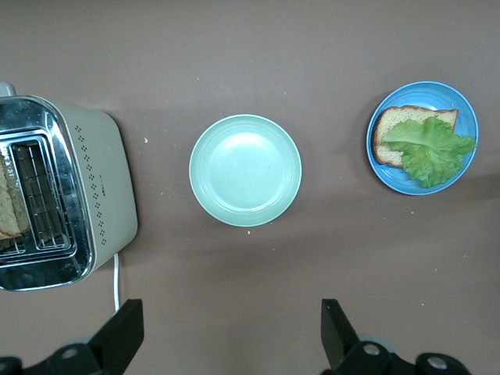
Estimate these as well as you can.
Q: Say the move that gets the fingers lined up with the toaster. Use inches.
A: 8.3 to the left; 1.5 up
Q: how far ahead along the gripper direction is the toaster
Use inches.
A: 8.8
